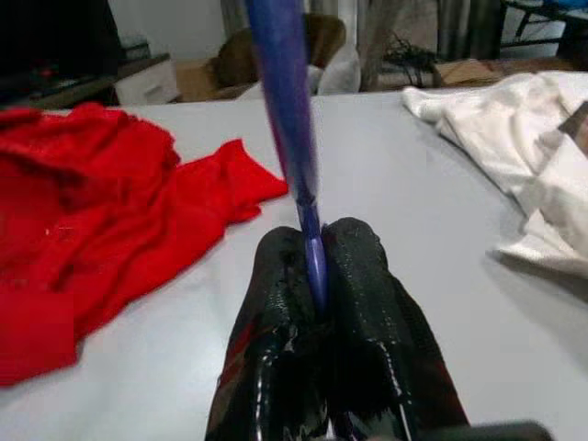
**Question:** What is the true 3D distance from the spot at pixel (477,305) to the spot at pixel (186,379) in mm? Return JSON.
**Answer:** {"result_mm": 177}

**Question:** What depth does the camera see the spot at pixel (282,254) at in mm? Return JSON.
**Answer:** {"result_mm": 78}

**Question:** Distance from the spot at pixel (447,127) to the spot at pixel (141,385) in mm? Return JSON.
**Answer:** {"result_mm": 398}

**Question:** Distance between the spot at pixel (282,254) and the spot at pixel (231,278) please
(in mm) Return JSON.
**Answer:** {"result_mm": 202}

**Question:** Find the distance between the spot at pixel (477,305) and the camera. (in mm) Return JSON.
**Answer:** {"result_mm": 228}

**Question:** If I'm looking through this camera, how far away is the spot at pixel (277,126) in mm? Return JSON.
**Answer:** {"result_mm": 61}

